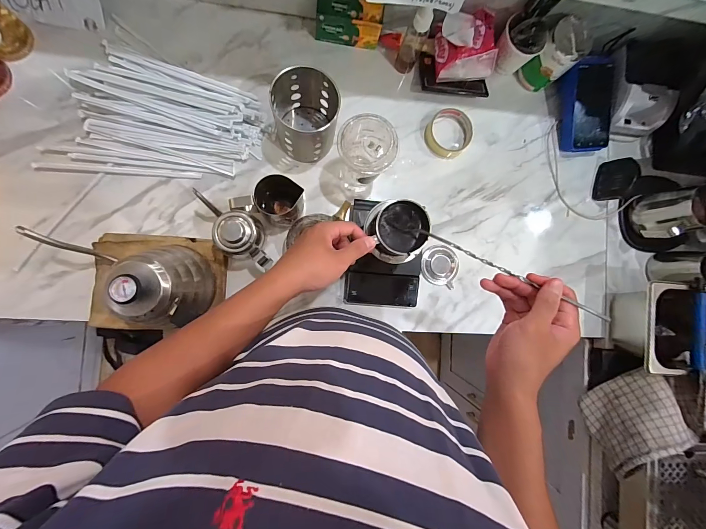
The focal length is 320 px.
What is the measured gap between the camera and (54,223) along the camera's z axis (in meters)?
0.52

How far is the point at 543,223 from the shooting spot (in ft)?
2.09

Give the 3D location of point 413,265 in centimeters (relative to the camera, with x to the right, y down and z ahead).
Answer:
(10.7, 0.2, 57.8)

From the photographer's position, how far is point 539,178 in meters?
0.65

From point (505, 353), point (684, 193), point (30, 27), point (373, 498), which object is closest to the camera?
point (373, 498)

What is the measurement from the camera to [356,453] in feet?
0.69

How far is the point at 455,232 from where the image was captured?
2.001 ft

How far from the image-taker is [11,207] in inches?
20.36

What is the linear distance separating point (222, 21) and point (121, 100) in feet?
0.74

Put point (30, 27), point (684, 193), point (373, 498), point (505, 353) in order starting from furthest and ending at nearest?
point (684, 193)
point (30, 27)
point (505, 353)
point (373, 498)

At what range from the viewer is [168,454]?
7.86 inches

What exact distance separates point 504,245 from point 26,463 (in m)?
0.68

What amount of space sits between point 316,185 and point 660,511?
2.652 ft

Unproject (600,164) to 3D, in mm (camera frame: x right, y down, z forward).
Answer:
(497, -201, 653)

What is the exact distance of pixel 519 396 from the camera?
1.090 ft

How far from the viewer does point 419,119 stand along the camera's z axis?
24.32 inches

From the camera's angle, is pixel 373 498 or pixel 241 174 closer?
pixel 373 498

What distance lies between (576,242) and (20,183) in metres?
0.98

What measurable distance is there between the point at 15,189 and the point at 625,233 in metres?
1.09

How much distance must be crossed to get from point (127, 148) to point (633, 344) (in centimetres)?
95.4

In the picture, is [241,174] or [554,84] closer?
[241,174]

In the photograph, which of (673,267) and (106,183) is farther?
(673,267)

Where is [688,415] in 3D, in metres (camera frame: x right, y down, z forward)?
(0.597, 0.269, 0.578)
